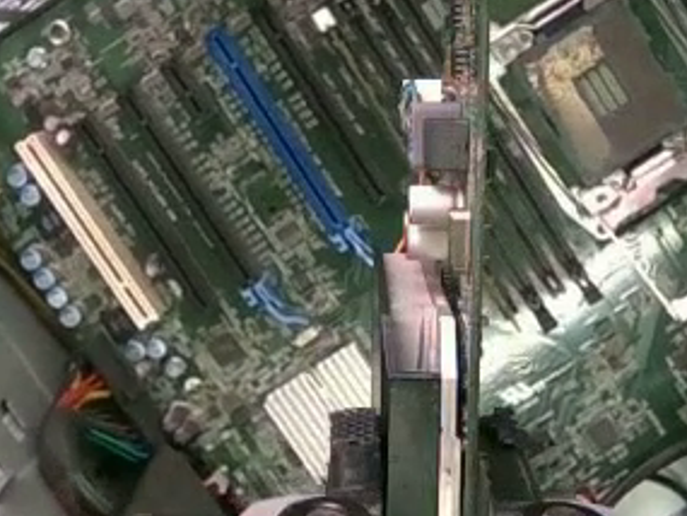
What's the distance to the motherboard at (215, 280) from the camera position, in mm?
385
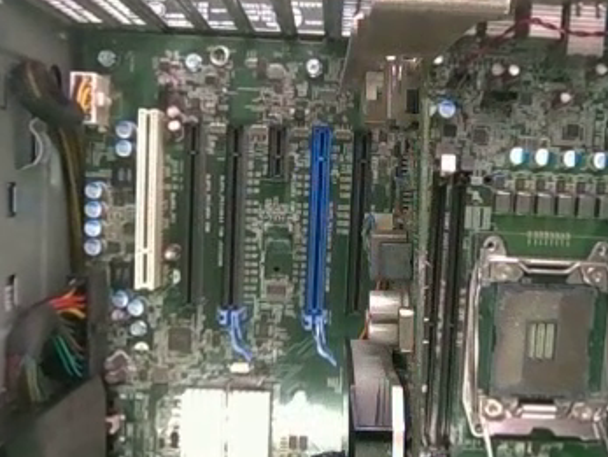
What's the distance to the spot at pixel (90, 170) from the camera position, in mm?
347
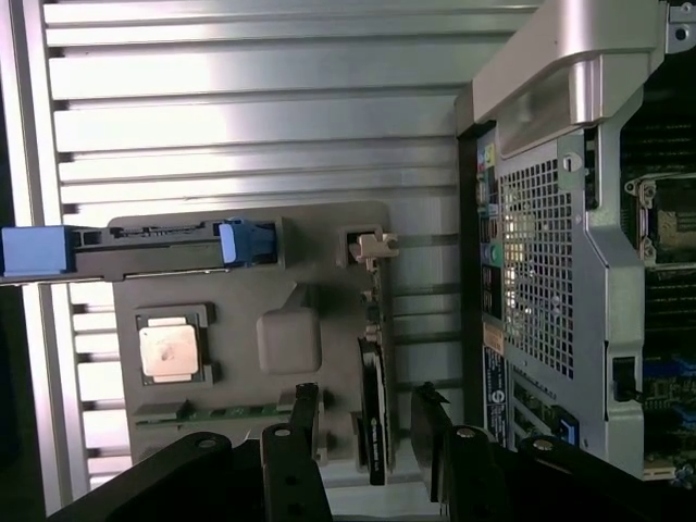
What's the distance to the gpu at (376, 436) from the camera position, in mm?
273
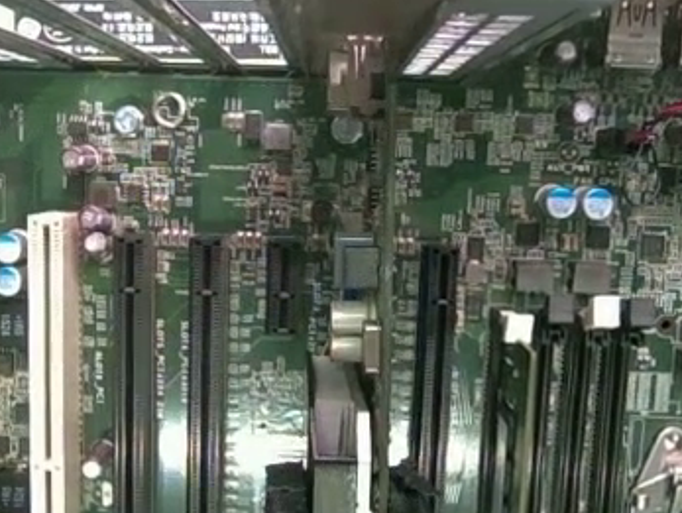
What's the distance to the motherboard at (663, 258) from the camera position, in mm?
211
